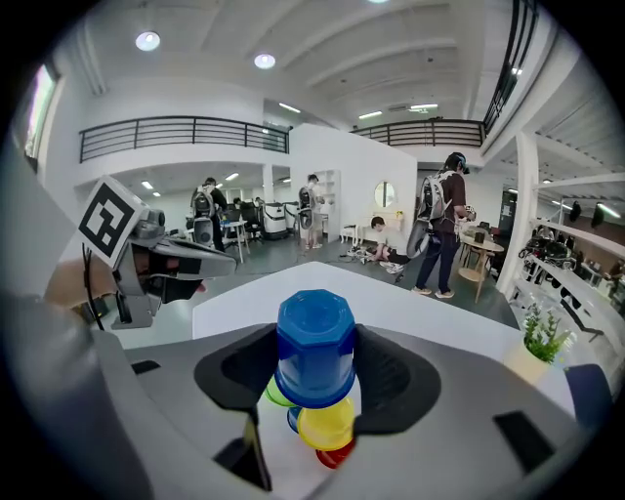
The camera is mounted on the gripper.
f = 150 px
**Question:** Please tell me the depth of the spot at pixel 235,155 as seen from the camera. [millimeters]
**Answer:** 3609 millimeters.

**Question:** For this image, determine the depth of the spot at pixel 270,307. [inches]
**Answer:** 18.5 inches.

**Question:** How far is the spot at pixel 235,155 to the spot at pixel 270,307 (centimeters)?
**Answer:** 487.7 centimeters.

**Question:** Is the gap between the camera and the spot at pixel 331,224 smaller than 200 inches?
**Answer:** Yes.

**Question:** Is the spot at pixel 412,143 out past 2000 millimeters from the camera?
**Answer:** Yes.

